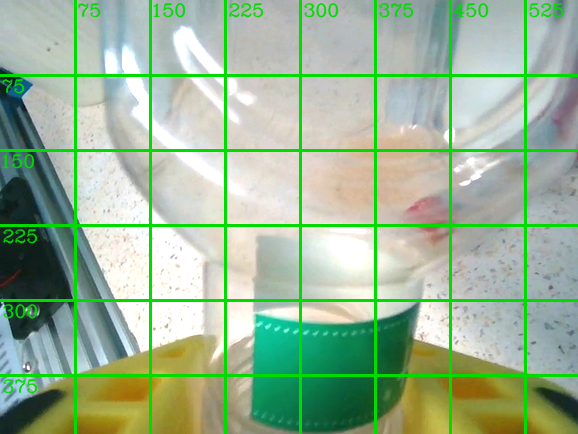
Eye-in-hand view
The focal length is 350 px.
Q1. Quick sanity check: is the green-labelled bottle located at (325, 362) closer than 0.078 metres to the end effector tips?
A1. Yes

